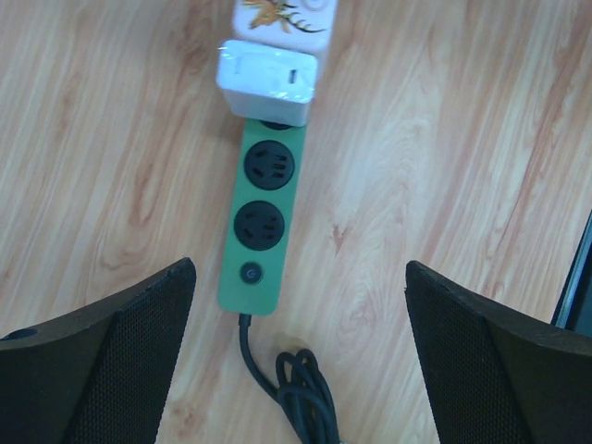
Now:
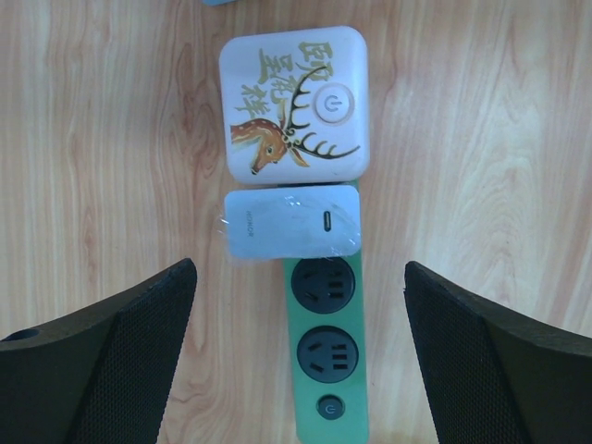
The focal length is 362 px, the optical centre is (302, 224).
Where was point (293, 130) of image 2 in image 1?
[284, 8]
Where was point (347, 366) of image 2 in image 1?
[273, 237]
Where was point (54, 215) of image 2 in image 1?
[40, 70]
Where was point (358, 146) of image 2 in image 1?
[325, 29]
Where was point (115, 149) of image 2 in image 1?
[118, 31]
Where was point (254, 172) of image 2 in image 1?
[251, 28]
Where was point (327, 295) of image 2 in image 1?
[271, 174]
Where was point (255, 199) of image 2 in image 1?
[246, 48]
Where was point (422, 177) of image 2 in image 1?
[356, 116]
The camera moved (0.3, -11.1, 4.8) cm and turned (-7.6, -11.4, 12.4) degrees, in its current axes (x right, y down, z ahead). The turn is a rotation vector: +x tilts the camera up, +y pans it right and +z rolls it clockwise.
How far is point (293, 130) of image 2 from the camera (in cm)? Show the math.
Match in image 1: (284, 8)
Lens distortion: small
Corrected for the turn = (284, 8) rotated by (7.6, 11.4, -12.4) degrees = (302, -60)
Parallax in y = -60 − 130 = -190 px
Pixels from centre = -60 − 224 = -284 px
Depth = (focal length × move down − pixels from centre × move ahead) / parallax = (362 × (-11.1) − (-284) × 4.8) / (-190) = (-4018.2 − (-1363.2)) / (-190) = -2655 / (-190) = 14.0 cm
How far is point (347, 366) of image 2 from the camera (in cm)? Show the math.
Match in image 1: (273, 237)
Lens distortion: small
Corrected for the turn = (273, 237) rotated by (7.6, 11.4, -12.4) degrees = (343, 187)
Parallax in y = 187 − 366 = -179 px
Pixels from centre = 187 − 224 = -37 px
Depth = (focal length × move down − pixels from centre × move ahead) / parallax = (362 × (-11.1) − (-37) × 4.8) / (-179) = (-4018.2 − (-177.6)) / (-179) = -3840.6 / (-179) = 21.5 cm
